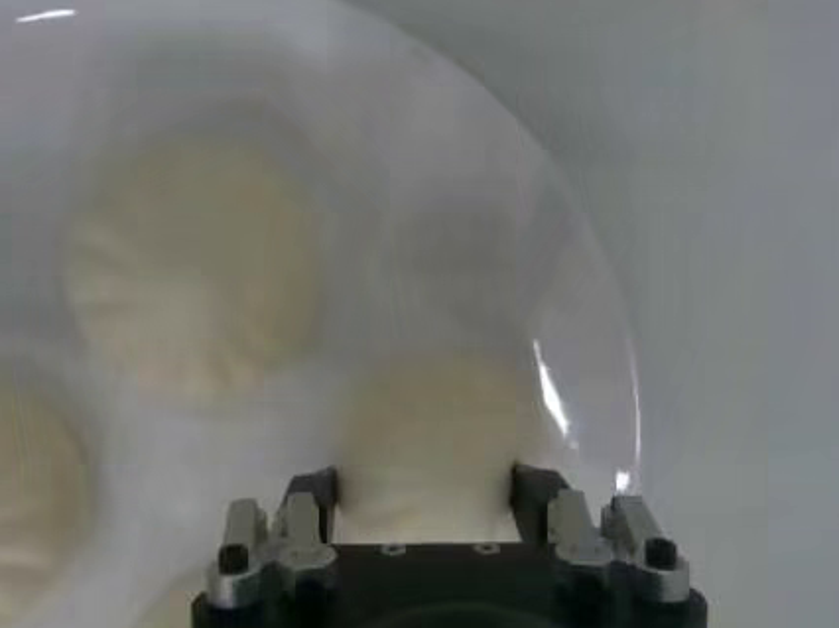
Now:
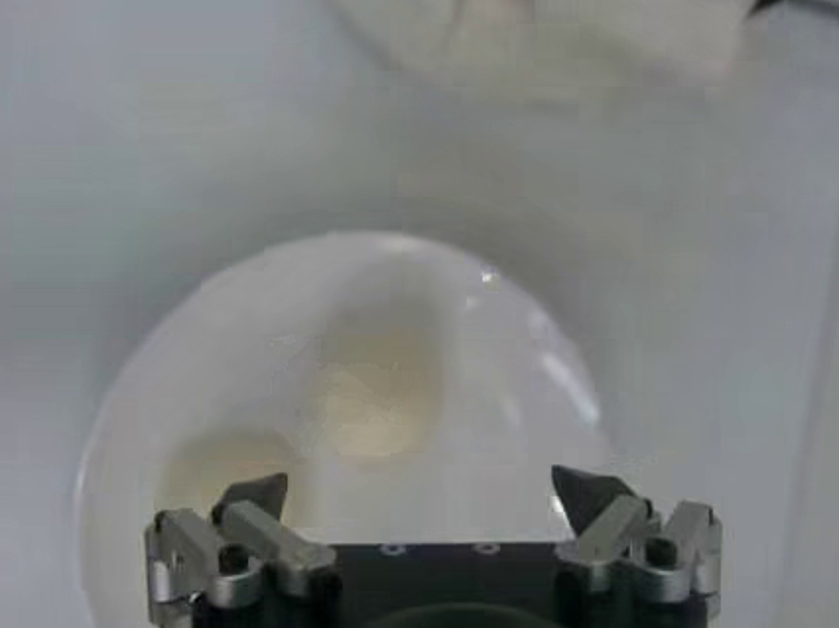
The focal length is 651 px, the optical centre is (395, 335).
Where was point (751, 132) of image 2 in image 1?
out of view
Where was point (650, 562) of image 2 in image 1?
on the gripper
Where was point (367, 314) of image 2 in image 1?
[161, 128]
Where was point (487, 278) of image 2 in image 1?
[374, 40]
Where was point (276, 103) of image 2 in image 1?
out of view
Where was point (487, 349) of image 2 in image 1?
[396, 177]
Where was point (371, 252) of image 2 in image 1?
[140, 1]
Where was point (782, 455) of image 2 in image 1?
out of view
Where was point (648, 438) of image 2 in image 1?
[693, 312]
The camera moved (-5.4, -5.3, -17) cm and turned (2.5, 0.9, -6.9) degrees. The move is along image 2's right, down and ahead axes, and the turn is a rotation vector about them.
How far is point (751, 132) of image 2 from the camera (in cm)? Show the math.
Match in image 1: out of view, so can't triangulate
Depth ≈ 46.4 cm
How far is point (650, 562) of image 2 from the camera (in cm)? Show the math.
Match in image 1: it moves with the camera, so can't triangulate
Depth ≈ 15.5 cm
